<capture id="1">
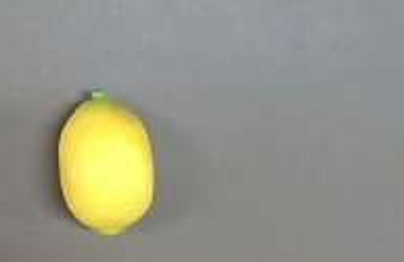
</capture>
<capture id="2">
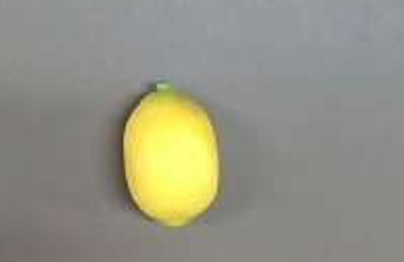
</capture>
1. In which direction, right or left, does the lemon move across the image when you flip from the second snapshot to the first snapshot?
Left
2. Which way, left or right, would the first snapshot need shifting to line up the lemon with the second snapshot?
Right
